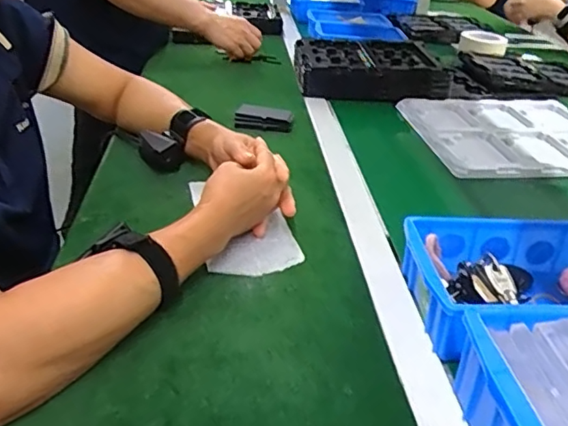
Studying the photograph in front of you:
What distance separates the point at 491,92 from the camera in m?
1.077

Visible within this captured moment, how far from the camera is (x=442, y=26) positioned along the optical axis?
5.096 ft

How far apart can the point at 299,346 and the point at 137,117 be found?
457mm

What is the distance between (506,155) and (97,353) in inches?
25.60

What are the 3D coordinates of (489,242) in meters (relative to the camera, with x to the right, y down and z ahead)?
(0.209, 0.029, 0.553)

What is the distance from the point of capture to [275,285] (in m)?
0.534

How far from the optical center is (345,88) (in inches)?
40.57

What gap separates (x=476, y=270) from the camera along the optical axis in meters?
0.510

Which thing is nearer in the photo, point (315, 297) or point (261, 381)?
point (261, 381)

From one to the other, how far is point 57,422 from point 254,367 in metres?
0.142

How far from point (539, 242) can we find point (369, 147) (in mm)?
739

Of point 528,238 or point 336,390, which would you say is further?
point 528,238

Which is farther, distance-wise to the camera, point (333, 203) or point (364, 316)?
point (333, 203)

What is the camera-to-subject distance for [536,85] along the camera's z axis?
43.68 inches

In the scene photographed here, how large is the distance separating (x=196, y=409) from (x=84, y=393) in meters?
0.084

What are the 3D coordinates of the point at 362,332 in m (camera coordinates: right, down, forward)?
(0.069, 0.103, 0.486)

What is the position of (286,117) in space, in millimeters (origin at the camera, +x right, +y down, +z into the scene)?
(4, -152, 855)

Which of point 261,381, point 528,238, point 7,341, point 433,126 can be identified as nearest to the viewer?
point 7,341

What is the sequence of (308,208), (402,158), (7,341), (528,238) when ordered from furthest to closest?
(402,158)
(308,208)
(528,238)
(7,341)

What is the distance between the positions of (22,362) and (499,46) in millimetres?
1242

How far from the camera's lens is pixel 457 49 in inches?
52.72

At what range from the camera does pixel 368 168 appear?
4.246 ft

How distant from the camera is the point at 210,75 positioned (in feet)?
3.721
